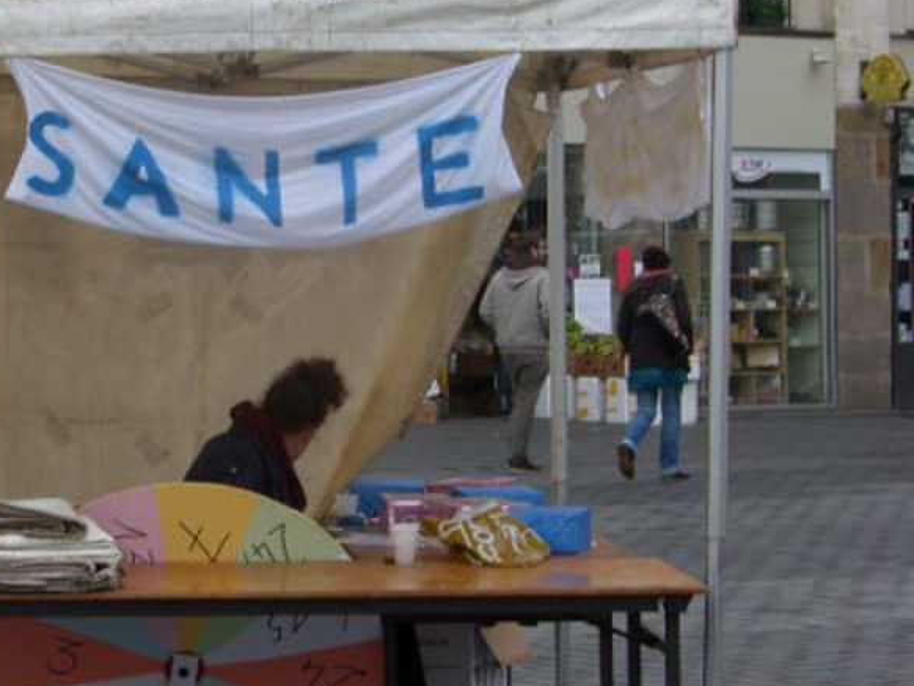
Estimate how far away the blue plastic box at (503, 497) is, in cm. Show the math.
Edges: (450, 496), (545, 496)
True size: about 26.9 cm
Apparent size = 545 - 450 = 95 px
Focal length: about 3250 px
Distance = focal length * true size / apparent size = 3250 * 26.9 / 95 = 920.3 cm
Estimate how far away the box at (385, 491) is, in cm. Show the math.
Edges: (351, 490), (425, 490)
True size: about 22.0 cm
Apparent size = 425 - 351 = 74 px
Distance = focal length * true size / apparent size = 3250 * 22.0 / 74 = 966.2 cm
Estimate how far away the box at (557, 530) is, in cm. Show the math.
Edges: (513, 515), (591, 515)
True size: about 20.8 cm
Apparent size = 591 - 513 = 78 px
Distance = focal length * true size / apparent size = 3250 * 20.8 / 78 = 866.7 cm
